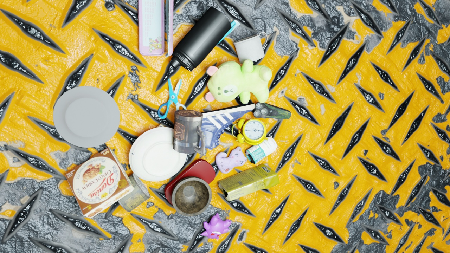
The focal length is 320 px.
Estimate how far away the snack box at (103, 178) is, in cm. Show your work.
Edges: (75, 197), (122, 167)
True size across the line of sight ≈ 15.9 cm
Size in pixels = √((122 − 75)² + (197 − 167)²) = 56 px
Depth = focal length × true size / size in pixels = 320 × 15.9 / 56 = 90.9 cm
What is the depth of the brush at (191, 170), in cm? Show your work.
Edges: (164, 193), (212, 166)
True size across the line of sight ≈ 17.4 cm
Size in pixels = √((212 − 164)² + (193 − 166)²) = 55 px
Depth = focal length × true size / size in pixels = 320 × 17.4 / 55 = 101.2 cm
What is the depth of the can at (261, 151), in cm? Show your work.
Edges: (247, 159), (275, 140)
True size across the line of sight ≈ 11.0 cm
Size in pixels = √((275 − 247)² + (159 − 140)²) = 34 px
Depth = focal length × true size / size in pixels = 320 × 11.0 / 34 = 103.5 cm
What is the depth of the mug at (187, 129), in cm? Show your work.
Edges: (189, 109), (189, 153)
True size across the line of sight ≈ 12.3 cm
Size in pixels = 153 − 109 = 44 px
Depth = focal length × true size / size in pixels = 320 × 12.3 / 44 = 89.5 cm
